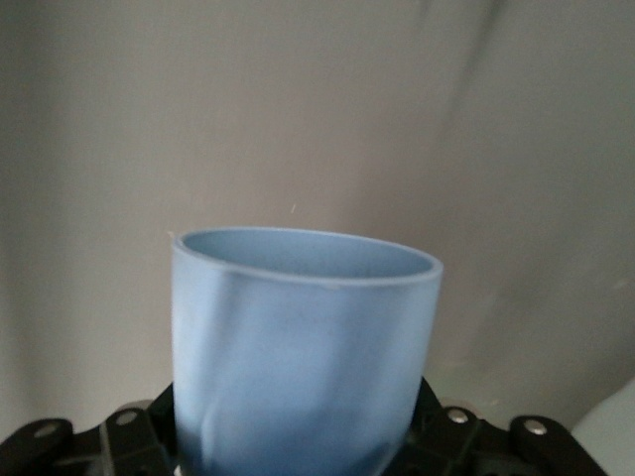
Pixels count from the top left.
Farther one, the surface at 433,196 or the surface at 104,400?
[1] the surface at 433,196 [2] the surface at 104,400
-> [2]
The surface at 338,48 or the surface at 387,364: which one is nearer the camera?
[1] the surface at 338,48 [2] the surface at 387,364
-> [2]
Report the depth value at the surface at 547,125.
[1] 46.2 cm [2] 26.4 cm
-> [1]
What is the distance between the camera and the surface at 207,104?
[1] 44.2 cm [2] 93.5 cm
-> [1]
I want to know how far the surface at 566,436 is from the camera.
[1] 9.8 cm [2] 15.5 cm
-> [1]
